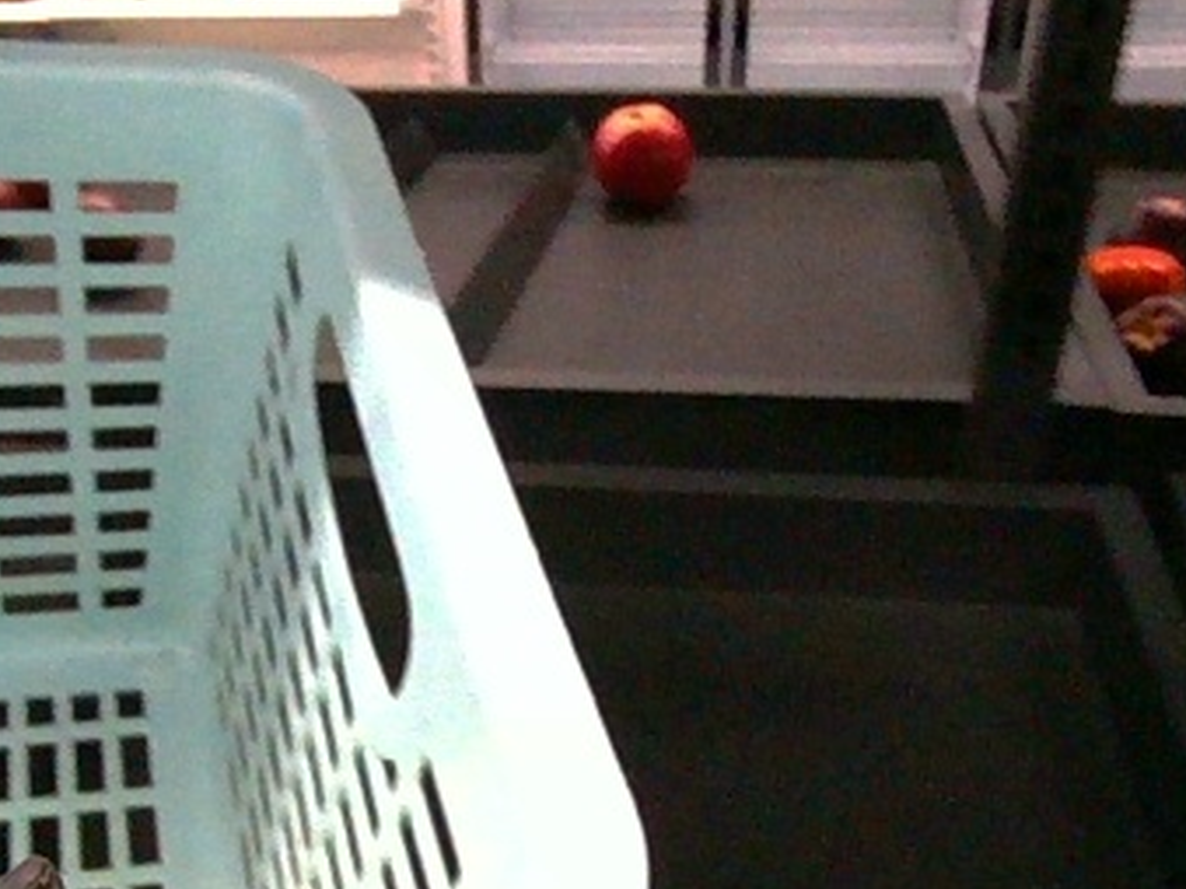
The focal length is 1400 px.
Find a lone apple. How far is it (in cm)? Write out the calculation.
Location: (638, 152)
Edges: (641, 103), (641, 218)
Apparent size = 218 - 103 = 115 px
True size ~ 10.3 cm
Depth = focal length * true size / apparent size = 1400 * 10.3 / 115 = 125.4 cm
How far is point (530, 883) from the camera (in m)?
0.196
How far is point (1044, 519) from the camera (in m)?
0.788
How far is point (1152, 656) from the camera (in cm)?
70.1
